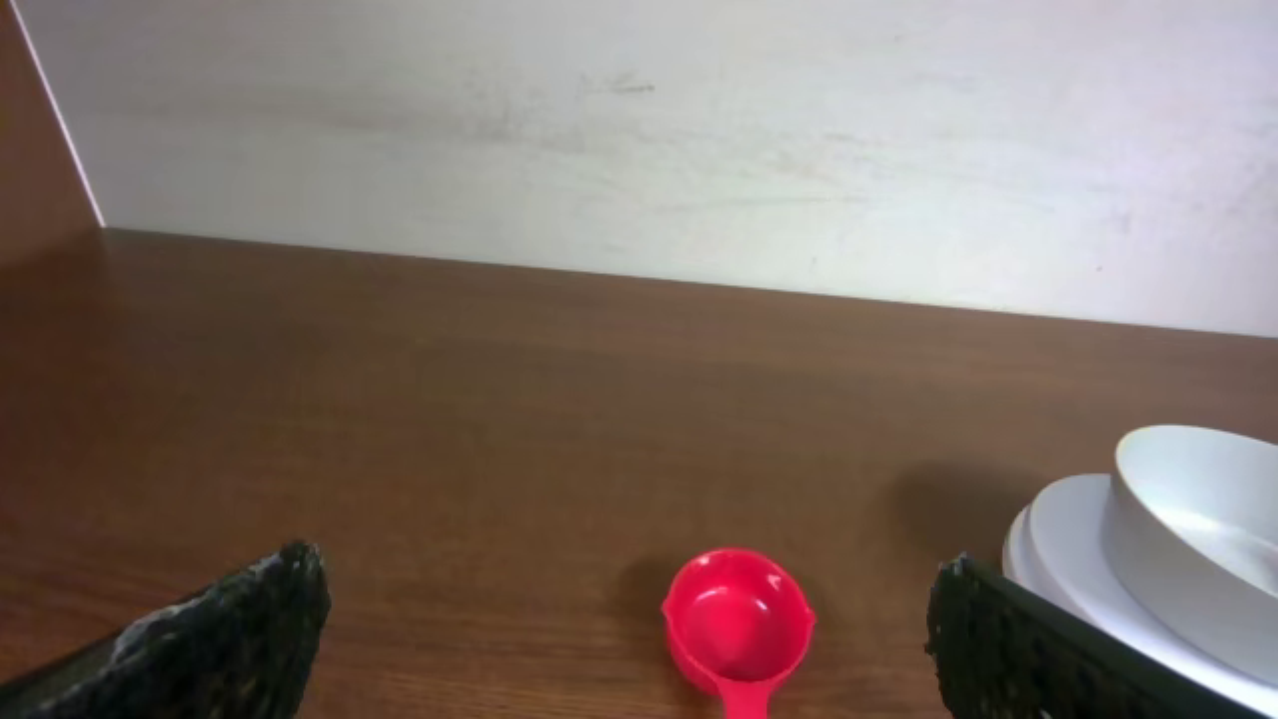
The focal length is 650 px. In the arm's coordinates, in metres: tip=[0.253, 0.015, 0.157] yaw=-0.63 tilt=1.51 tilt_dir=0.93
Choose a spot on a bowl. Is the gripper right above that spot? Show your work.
Bowl: at (1191, 512)
Going straight down, the gripper lands: below the image
Offset right in the image ≈ 0.275 m
Offset up in the image ≈ 0.166 m
Image right, in the arm's axes = (cos(yaw), sin(yaw)) = (cos(-0.63), sin(-0.63)) = (0.808, -0.589)
Image up, in the arm's axes = (-sin(yaw), cos(yaw)) = (0.589, 0.808)
Move = offset right · image right + offset up · image up = 0.275 · (0.808, -0.589) + 0.166 · (0.589, 0.808) = (0.320, -0.028) m
Target = tip + move = (0.253, 0.015) + (0.320, -0.028) = (0.573, -0.013) m
Distance to move = √(0.320² + (-0.028)²) = 0.321 m
Lined up (within 0.02 m)? 0.321 ≥ 0.02, so no
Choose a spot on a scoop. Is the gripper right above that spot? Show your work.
Scoop: at (739, 612)
Going straight down, the gripper lands: below the image
Offset right in the image ≈ 0.056 m
Offset up in the image ≈ 0.131 m
Image right, in the arm's axes = (cos(yaw), sin(yaw)) = (cos(-0.63), sin(-0.63)) = (0.808, -0.589)
Image up, in the arm's axes = (-sin(yaw), cos(yaw)) = (0.589, 0.808)
Move = offset right · image right + offset up · image up = 0.056 · (0.808, -0.589) + 0.131 · (0.589, 0.808) = (0.122, 0.073) m
Target = tip + move = (0.253, 0.015) + (0.122, 0.073) = (0.375, 0.088) m
Distance to move = √(0.122² + 0.073²) = 0.142 m
Lined up (within 0.02 m)? 0.142 ≥ 0.02, so no
